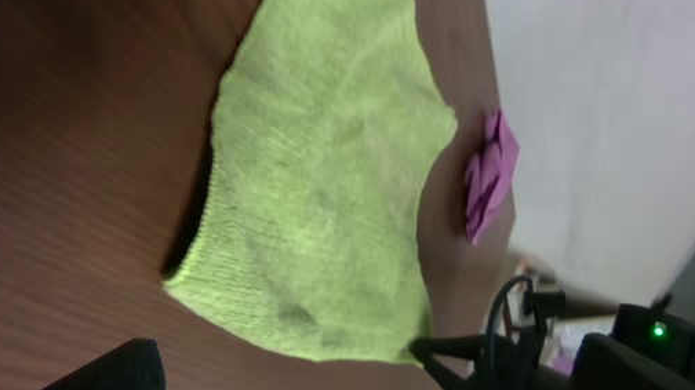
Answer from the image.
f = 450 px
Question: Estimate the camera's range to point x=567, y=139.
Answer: 78.4 centimeters

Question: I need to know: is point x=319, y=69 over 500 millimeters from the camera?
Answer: no

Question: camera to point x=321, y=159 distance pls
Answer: 30.4 centimeters

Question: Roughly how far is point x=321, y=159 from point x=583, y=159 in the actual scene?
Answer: 68.1 centimeters

